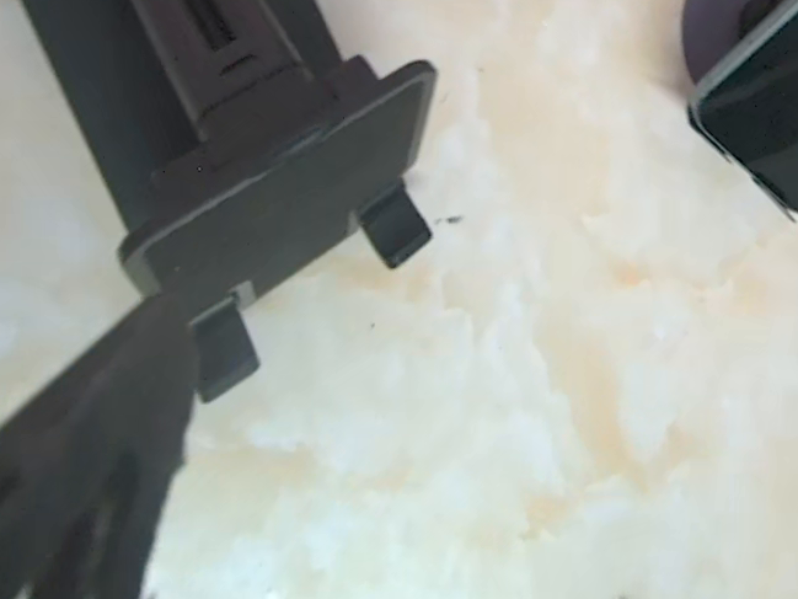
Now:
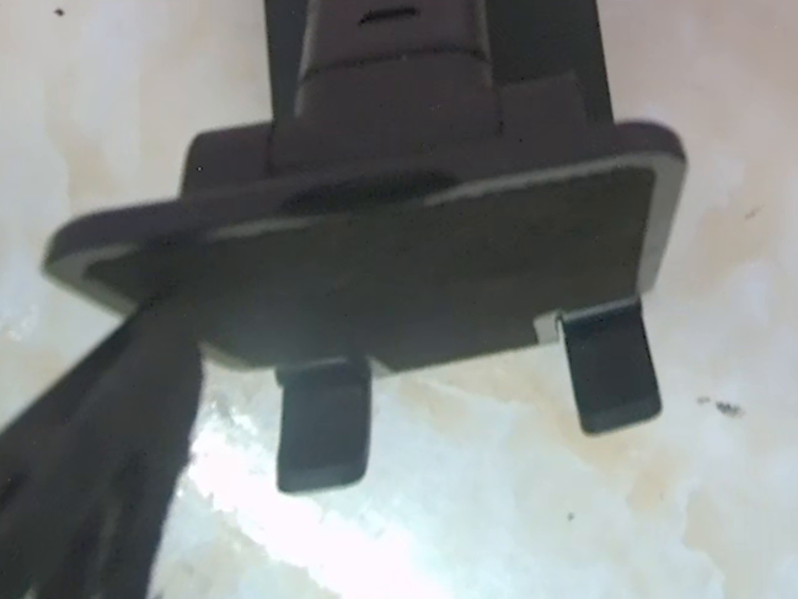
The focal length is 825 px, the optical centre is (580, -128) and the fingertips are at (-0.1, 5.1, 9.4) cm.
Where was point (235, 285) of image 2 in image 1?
[211, 244]
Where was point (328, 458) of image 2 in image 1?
[228, 366]
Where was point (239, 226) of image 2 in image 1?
[223, 194]
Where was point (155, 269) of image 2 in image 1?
[176, 242]
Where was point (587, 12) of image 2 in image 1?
[313, 8]
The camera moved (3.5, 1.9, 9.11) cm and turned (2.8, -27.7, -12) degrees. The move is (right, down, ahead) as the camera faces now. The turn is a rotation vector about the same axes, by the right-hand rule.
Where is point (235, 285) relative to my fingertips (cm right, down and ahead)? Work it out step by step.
Match in image 1: (211, 244)
Lens distortion: small
Without the rotation = (211, 244) rotated by (-2.8, 27.7, 12) degrees = (561, 213)
Disparity in x = 561 - 235 = 326 px
Pixels from centre = 561 - 580 = -19 px
Depth = (focal length * move right - pixels from centre * move ahead) / disparity = (825 * 3.5 - (-19) * 9.11) / 326 = (2887.5 - (-173.09)) / 326 = 3060.59 / 326 = 9.4 cm
Right of the camera ~ -3.9 cm
Down from the camera ~ 4.4 cm
From the fingertips = (right, down, depth) - fingertips = (-3.9, 4.4, 9.4) - (-0.1, 5.1, 9.4) = (-3.8, -0.7, 0.0) cm
Would closing now pinch that exact spot? maybe
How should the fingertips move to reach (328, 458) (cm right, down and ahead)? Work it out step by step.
Match in image 1: (228, 366)
Lens distortion: small
Without the rotation = (228, 366) rotated by (-2.8, 27.7, 12) degrees = (550, 329)
Disparity in x = 550 - 328 = 222 px
Pixels from centre = 550 - 580 = -30 px
Depth = (focal length * move right - pixels from centre * move ahead) / disparity = (825 * 3.5 - (-30) * 9.11) / 222 = (2887.5 - (-273.3)) / 222 = 3160.8 / 222 = 14.2 cm
Right of the camera ~ -4.3 cm
Down from the camera ~ 9.4 cm
From the fingertips = (right, down, depth) - fingertips = (-4.3, 9.4, 14.2) - (-0.1, 5.1, 9.4) = (-4.2, 4.3, 4.8) cm
Would closing now pinch that exact spot? no
